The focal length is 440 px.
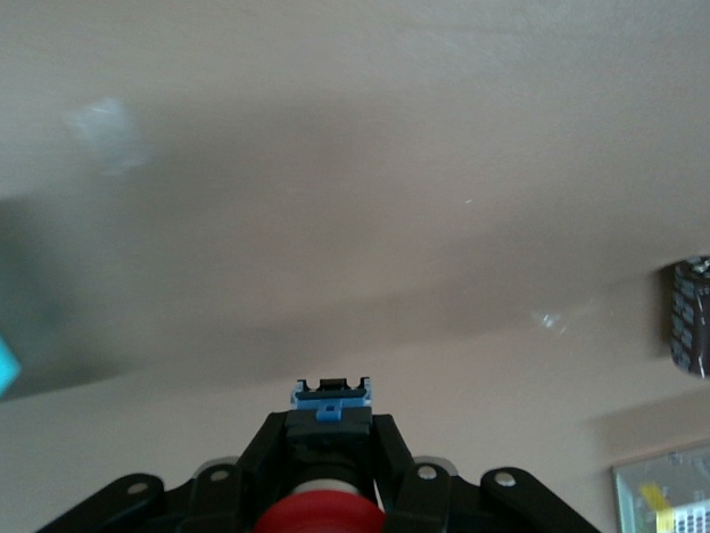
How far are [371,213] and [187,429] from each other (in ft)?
0.592

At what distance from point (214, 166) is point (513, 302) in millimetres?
173

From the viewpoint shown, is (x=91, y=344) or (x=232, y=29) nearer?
(x=232, y=29)

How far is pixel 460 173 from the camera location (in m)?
0.215

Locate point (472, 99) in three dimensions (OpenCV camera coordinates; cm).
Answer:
(5.4, -7.7, 20.2)

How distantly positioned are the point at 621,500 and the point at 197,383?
0.294 metres

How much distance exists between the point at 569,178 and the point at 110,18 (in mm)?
220

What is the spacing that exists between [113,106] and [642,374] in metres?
0.326

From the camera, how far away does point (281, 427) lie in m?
0.148

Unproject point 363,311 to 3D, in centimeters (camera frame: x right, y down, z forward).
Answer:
(0.5, 2.5, 24.5)

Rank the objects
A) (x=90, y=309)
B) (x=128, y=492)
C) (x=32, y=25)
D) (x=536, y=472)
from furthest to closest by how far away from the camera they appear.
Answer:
(x=536, y=472), (x=90, y=309), (x=32, y=25), (x=128, y=492)

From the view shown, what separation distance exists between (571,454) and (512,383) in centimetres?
7.9

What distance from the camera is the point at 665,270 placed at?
0.785 ft

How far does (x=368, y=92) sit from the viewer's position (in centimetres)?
20.0

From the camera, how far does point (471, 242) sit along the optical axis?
230 mm

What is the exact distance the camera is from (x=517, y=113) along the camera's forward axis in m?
0.205

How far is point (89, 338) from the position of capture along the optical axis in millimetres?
248

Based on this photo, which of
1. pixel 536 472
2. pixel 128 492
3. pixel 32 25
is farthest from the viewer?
pixel 536 472

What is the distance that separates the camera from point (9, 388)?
260 mm

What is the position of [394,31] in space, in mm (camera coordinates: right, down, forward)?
(17, -102, 190)

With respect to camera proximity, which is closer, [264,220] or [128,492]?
[128,492]

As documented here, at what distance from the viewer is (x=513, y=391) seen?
27.0cm

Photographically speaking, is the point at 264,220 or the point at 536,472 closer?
the point at 264,220
